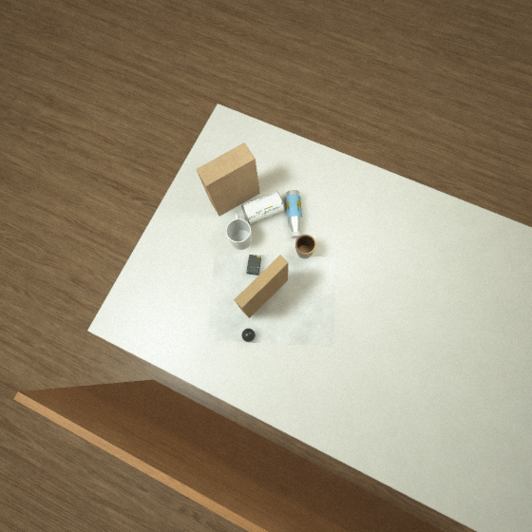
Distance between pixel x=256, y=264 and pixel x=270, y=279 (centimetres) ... 22
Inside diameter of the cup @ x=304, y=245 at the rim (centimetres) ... 5
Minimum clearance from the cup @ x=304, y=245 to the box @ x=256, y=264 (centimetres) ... 11
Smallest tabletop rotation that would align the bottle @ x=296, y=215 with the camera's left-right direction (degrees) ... 87
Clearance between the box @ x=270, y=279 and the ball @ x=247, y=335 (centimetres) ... 3
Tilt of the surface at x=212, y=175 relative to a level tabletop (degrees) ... 1
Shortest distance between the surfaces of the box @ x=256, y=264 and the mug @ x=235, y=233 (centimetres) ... 3
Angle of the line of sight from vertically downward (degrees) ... 15
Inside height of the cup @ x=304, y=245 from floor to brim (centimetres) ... 7
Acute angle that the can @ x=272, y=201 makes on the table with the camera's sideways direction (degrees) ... 21
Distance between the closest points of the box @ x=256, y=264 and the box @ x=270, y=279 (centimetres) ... 4
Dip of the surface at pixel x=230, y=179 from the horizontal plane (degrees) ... 89
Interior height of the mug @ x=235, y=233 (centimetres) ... 8
